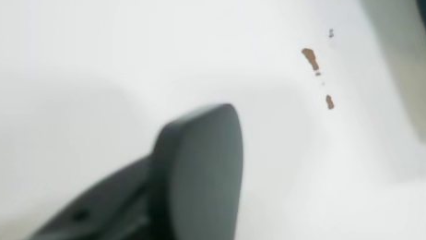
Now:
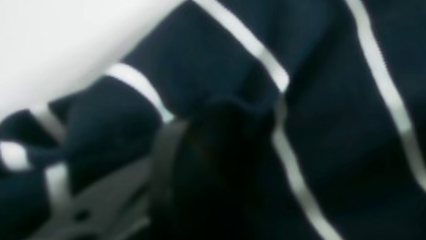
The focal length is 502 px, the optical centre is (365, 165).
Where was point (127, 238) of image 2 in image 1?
on the gripper
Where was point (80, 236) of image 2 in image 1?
on the gripper
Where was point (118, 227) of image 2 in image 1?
on the gripper
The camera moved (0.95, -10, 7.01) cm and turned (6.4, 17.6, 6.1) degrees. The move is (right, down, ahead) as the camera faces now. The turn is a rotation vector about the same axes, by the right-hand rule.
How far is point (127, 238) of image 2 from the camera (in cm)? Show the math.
Same point in image 1: it moves with the camera, so can't triangulate
Depth by eye ≈ 7.7 cm
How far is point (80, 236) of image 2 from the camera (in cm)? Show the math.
Same point in image 1: it moves with the camera, so can't triangulate
Depth by eye ≈ 7.4 cm
